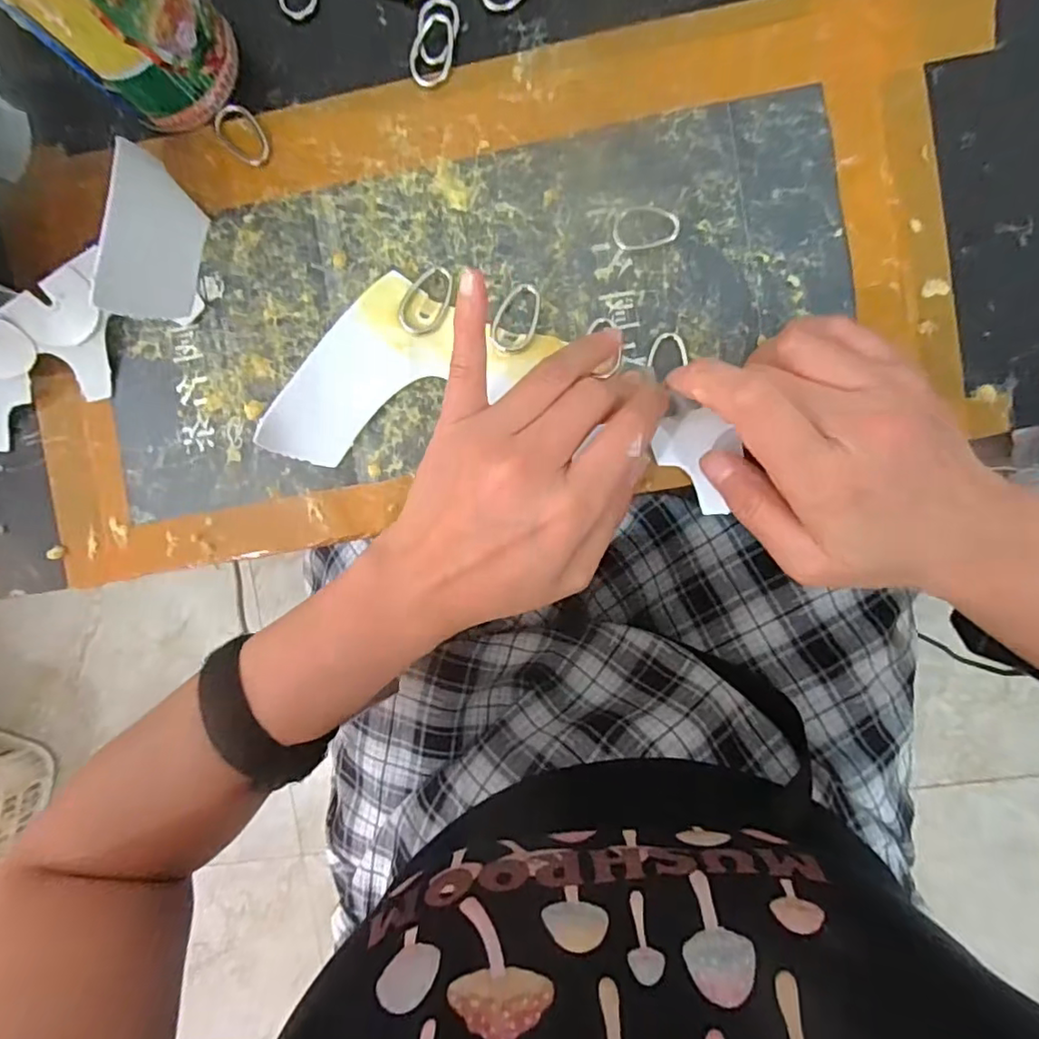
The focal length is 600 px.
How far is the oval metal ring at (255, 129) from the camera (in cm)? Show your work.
Edge pixels: (218, 111), (268, 161)
Real size ≈ 3.4 cm
Apparent size = sqrt((268 - 218)^2 + (161 - 111)^2) = 71 px
Depth = focal length * real size / apparent size = 600 * 3.4 / 71 = 28.7 cm
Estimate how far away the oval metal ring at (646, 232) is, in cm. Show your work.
Edge pixels: (611, 233), (681, 225)
Real size ≈ 3.2 cm
Apparent size = sqrt((681 - 611)^2 + (233 - 225)^2) = 70 px
Depth = focal length * real size / apparent size = 600 * 3.2 / 70 = 27.4 cm
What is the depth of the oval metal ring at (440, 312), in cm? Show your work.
Edge pixels: (445, 268), (410, 334)
Real size ≈ 3.5 cm
Apparent size = sqrt((445 - 410)^2 + (334 - 268)^2) = 75 px
Depth = focal length * real size / apparent size = 600 * 3.5 / 75 = 28.0 cm
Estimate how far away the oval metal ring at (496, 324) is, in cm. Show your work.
Edge pixels: (531, 284), (502, 352)
Real size ≈ 3.5 cm
Apparent size = sqrt((531 - 502)^2 + (352 - 284)^2) = 74 px
Depth = focal length * real size / apparent size = 600 * 3.5 / 74 = 28.4 cm
